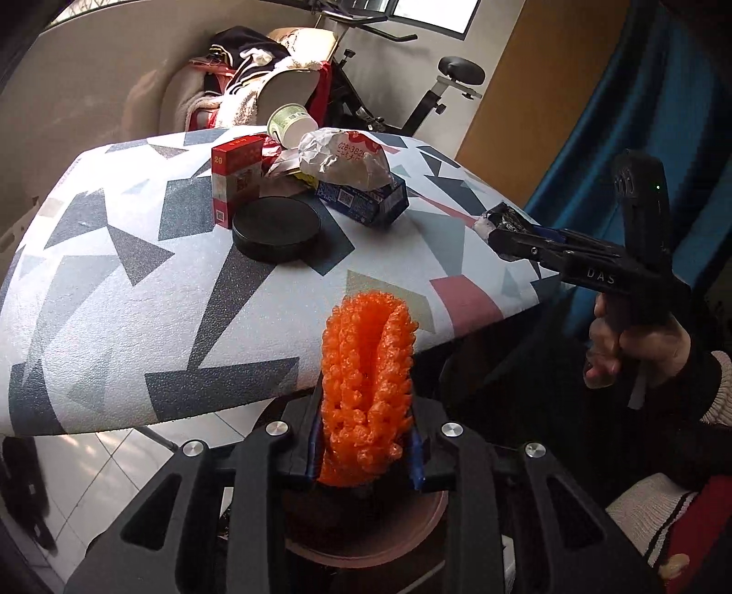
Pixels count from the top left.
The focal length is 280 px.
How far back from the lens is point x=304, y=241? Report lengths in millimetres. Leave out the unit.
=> 256
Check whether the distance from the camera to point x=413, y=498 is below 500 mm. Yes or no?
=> yes
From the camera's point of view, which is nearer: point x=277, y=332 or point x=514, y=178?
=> point x=277, y=332
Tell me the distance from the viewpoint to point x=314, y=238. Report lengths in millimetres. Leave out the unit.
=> 269
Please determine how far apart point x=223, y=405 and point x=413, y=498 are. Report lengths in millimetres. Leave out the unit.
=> 321
